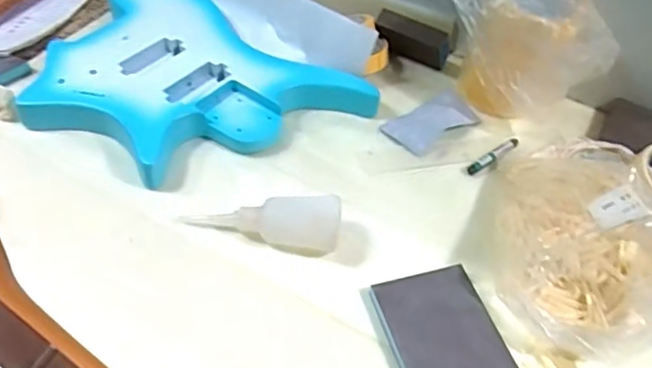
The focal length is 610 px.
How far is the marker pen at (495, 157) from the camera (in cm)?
72.8
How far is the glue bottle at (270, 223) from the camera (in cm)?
62.5
